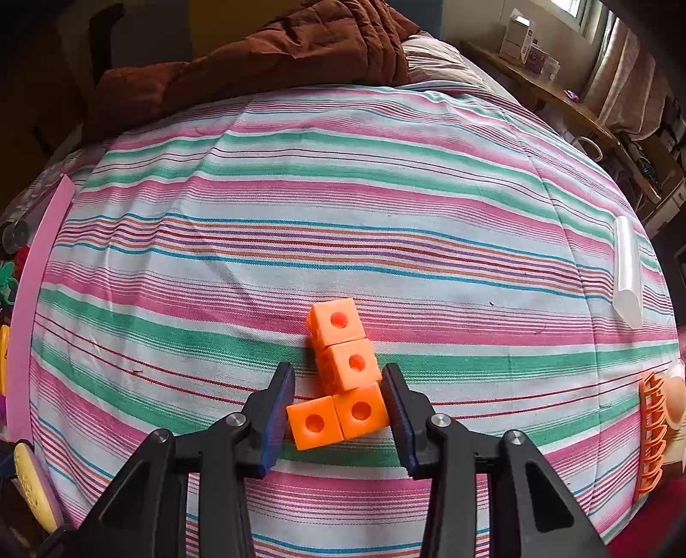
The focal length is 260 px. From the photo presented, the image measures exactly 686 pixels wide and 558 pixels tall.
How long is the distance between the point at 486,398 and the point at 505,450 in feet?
0.217

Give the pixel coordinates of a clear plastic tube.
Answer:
[628, 275]

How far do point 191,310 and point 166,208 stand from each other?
0.096 metres

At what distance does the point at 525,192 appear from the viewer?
186mm

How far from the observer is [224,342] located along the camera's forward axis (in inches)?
5.06

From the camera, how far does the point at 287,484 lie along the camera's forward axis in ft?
0.328

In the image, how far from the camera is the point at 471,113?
0.238 m

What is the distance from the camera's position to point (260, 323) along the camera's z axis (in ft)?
0.439

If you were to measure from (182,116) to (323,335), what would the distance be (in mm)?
328

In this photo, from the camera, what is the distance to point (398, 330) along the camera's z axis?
0.442 ft

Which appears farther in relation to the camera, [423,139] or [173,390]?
[423,139]

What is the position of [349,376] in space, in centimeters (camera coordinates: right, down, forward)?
(0.5, 3.1, 10.3)

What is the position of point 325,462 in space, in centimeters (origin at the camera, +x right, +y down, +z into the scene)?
(-0.6, 7.6, 10.6)

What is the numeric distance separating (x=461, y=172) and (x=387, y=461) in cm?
21.9

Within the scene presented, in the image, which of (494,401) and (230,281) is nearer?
(494,401)

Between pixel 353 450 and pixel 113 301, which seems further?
pixel 113 301

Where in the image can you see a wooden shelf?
(558, 95)

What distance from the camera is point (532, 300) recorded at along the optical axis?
14.3 cm

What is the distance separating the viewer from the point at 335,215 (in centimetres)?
16.4
